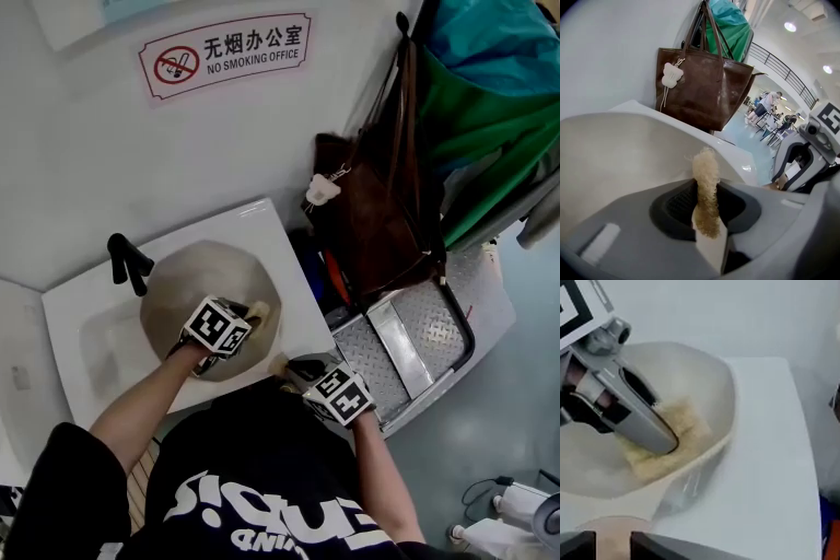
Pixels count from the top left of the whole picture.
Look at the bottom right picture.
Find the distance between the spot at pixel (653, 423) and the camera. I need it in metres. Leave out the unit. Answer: 0.17
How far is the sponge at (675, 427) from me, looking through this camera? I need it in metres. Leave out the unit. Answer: 0.20
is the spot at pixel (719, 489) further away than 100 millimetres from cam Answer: yes
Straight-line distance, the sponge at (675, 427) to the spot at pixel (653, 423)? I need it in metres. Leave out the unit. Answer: 0.03
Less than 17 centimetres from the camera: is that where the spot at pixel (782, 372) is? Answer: no
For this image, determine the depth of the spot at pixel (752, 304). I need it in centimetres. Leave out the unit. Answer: 38
